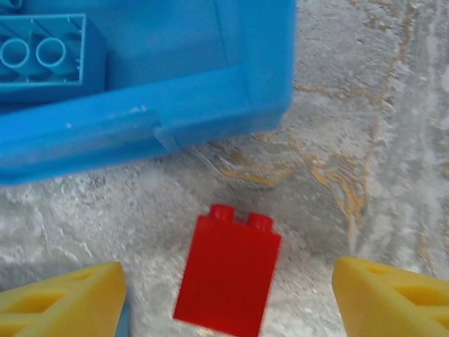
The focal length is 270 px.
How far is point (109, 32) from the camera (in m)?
0.14
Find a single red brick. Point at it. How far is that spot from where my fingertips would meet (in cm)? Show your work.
Where the fingertips would meet: pixel (228, 272), depth: about 9.3 cm
Single red brick: pixel (228, 270), depth: about 10.2 cm
Ahead = object depth - fingertip depth = 10.2 - 9.3 = 0.9 cm
Right of the fingertips: about 0.0 cm
Down from the fingertips: about 0.2 cm
Distance = sqrt(ahead^2 + right^2 + down^2) = sqrt(0.9^2 + 0.0^2 + 0.2^2) = 0.9 cm
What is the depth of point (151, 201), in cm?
13.3
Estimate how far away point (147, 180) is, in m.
0.13
